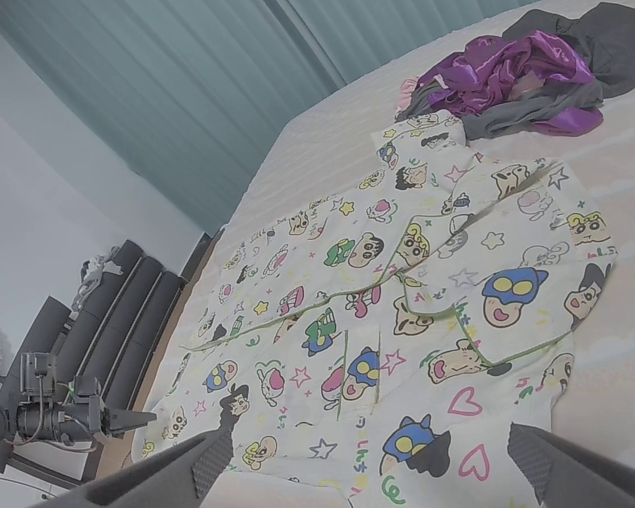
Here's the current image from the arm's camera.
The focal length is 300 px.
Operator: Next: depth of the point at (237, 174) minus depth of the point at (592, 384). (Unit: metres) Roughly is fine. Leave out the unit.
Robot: 2.0
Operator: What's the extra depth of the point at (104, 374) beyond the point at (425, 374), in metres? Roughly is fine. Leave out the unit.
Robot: 1.3
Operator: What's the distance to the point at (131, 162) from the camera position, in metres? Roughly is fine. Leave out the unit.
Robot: 2.1
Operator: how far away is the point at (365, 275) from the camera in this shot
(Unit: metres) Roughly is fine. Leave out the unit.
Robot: 0.3
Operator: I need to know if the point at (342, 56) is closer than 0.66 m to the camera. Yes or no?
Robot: no
